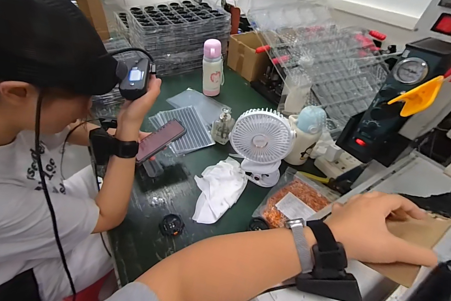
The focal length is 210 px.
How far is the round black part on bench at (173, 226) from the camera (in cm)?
50.5
